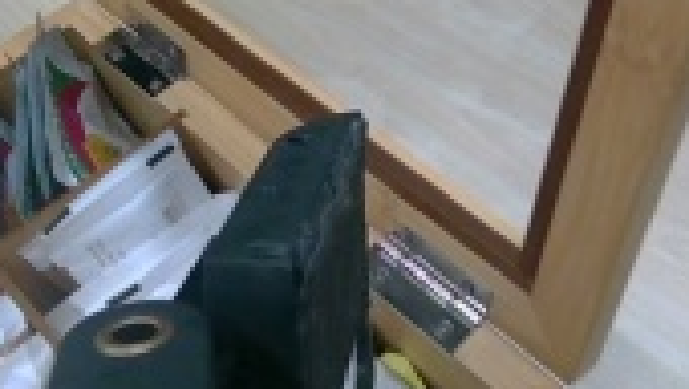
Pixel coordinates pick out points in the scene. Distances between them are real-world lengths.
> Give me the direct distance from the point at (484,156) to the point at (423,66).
~2.8 cm
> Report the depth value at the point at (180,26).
The camera is 29.7 cm from the point at (180,26).
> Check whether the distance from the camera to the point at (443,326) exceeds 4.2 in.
Yep
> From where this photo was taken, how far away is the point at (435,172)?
Around 23.4 cm.
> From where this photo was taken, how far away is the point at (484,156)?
It's roughly 21.7 cm from the lens.
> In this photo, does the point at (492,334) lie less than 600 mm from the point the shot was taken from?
Yep
